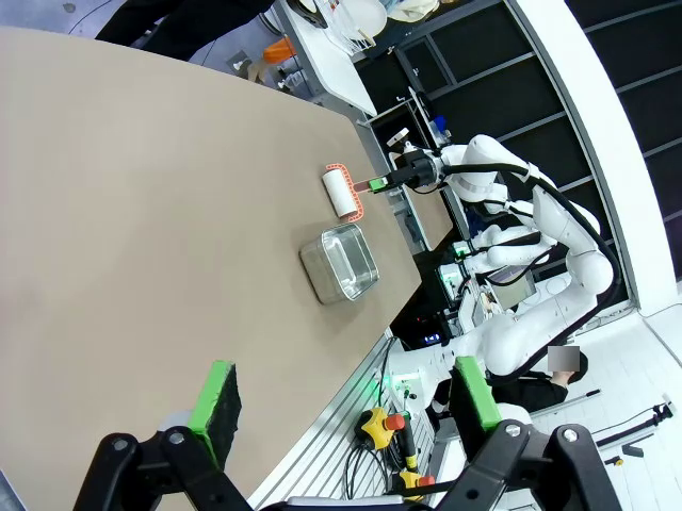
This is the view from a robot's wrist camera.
The depth of pixel (339, 143) is 102 cm.
The z-distance from the camera to pixel (421, 32) is 363 cm.
Measured from the camera, pixel (274, 447) is 43 cm away.
distance from pixel (230, 47) to pixel (411, 76) is roughly 229 cm
The estimated depth of pixel (168, 261) from the camera is 40 cm.
Pixel (230, 47) sits 222 cm from the camera.
The Euclidean distance from pixel (168, 261) to pixel (339, 143) measures 73 cm.
Pixel (411, 76) sits 384 cm from the camera.
